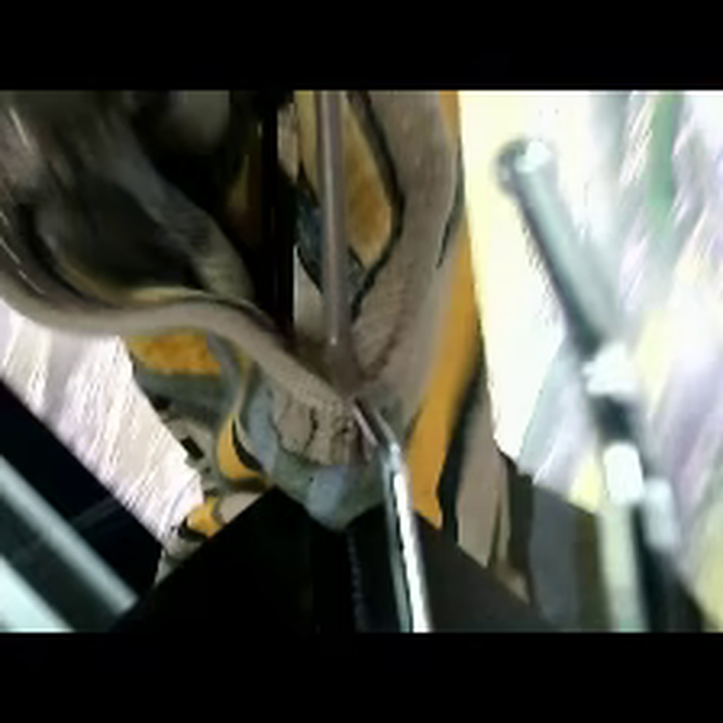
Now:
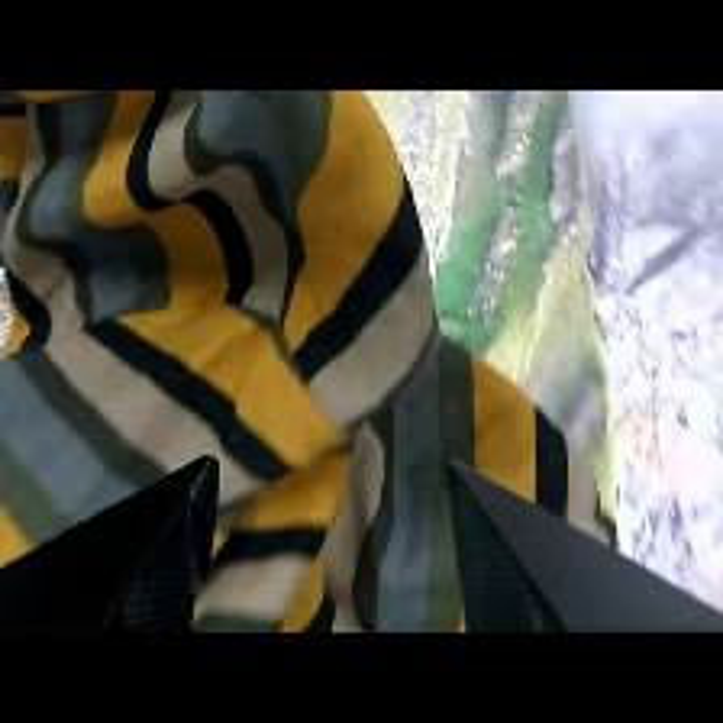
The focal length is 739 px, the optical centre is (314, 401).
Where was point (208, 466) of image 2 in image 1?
on the gripper
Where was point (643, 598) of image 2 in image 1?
on the gripper
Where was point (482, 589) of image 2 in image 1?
on the gripper
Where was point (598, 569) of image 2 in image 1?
on the gripper
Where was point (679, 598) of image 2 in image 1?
on the gripper
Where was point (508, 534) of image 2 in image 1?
on the gripper
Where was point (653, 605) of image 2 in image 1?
on the gripper
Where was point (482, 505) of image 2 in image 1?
on the gripper
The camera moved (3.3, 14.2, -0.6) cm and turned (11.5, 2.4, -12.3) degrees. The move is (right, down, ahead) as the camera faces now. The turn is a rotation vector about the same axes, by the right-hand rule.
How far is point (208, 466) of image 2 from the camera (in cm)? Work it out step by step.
In image 1: it moves with the camera, so can't triangulate
Estimated depth: about 15.0 cm
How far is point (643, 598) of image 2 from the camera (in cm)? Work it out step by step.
In image 1: it moves with the camera, so can't triangulate
Estimated depth: about 10.3 cm
